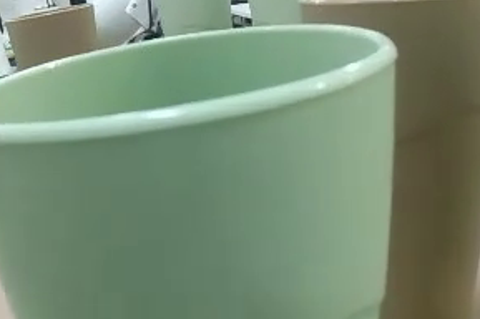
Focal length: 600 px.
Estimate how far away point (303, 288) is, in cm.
7.9
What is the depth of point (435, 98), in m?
0.20
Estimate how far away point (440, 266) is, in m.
0.24
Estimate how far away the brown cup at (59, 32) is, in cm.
57.1
